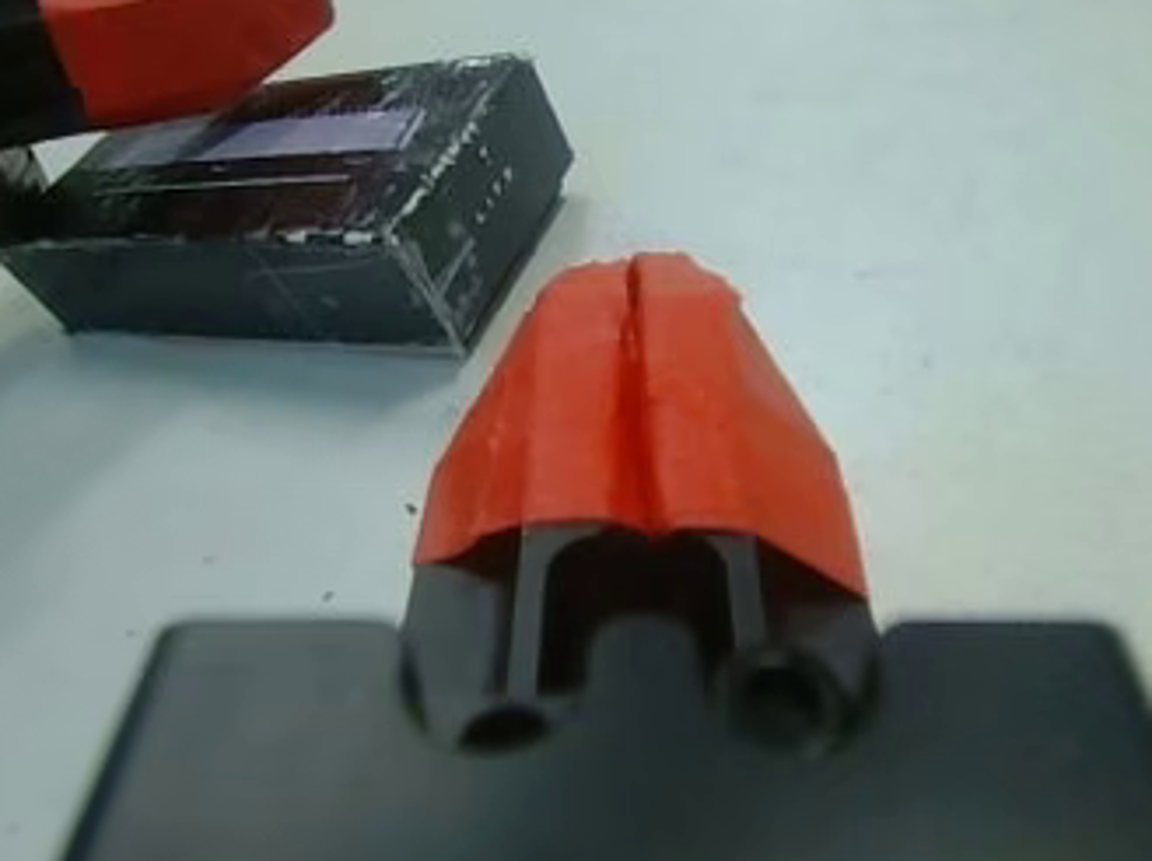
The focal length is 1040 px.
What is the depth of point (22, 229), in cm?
21.4
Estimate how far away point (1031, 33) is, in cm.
20.4
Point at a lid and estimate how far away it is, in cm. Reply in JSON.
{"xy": [313, 187], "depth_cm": 18.9}
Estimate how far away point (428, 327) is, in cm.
18.4
